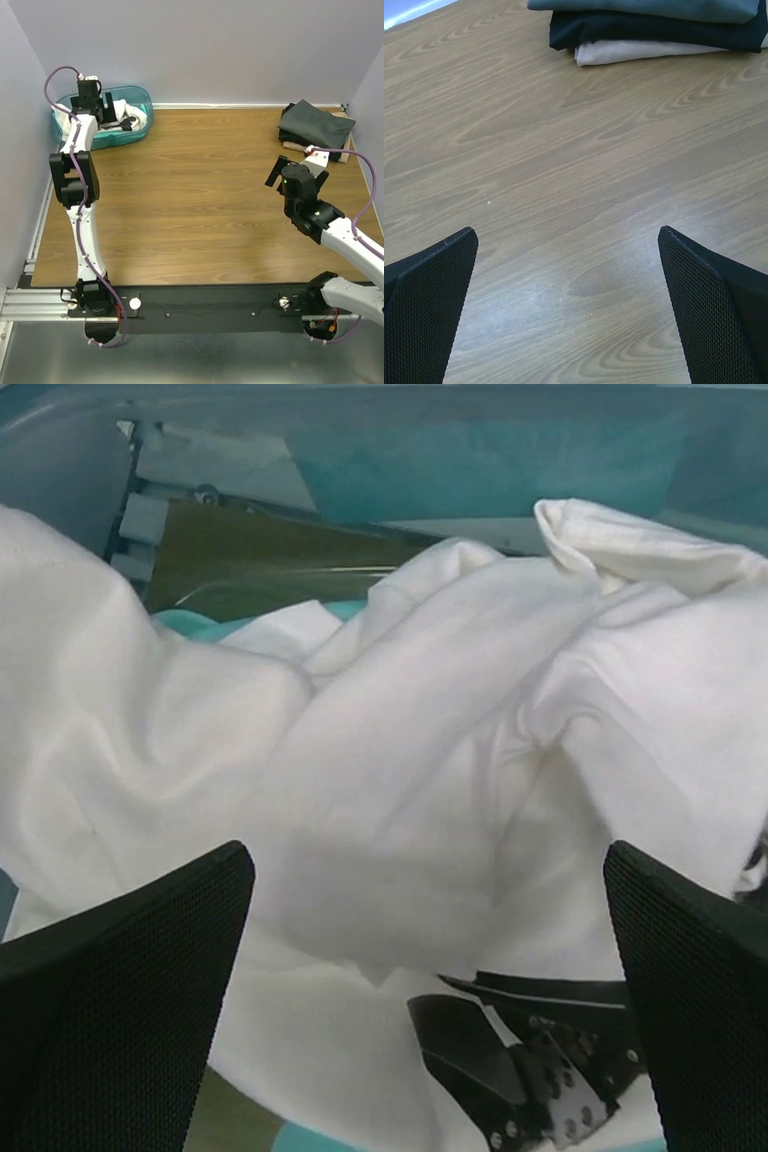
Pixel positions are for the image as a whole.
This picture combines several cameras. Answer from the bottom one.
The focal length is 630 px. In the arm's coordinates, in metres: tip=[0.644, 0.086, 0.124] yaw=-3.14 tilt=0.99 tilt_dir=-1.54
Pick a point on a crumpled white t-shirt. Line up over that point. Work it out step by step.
Crumpled white t-shirt: at (463, 721)
Going straight down, the gripper lands at: (428, 854)
Gap right in the picture ~ 0.009 m
Gap up in the picture ~ 0.035 m
Picture right, in the arm's axes = (cos(yaw), sin(yaw)) = (cos(-3.14), sin(-3.14)) = (-1.000, -0.002)
Picture up, in the arm's axes = (-sin(yaw), cos(yaw)) = (0.002, -1.000)
Move = gap right * picture right + gap up * picture up = 0.009 * (-1.000, -0.002) + 0.035 * (0.002, -1.000) = (-0.009, -0.035) m
Target = tip + move = (0.644, 0.086) + (-0.009, -0.035) = (0.635, 0.051) m
Length of the move = sqrt((-0.009)**2 + (-0.035)**2) = 0.036 m
Already lined up (within 0.02 m)? 0.036 >= 0.02, so no
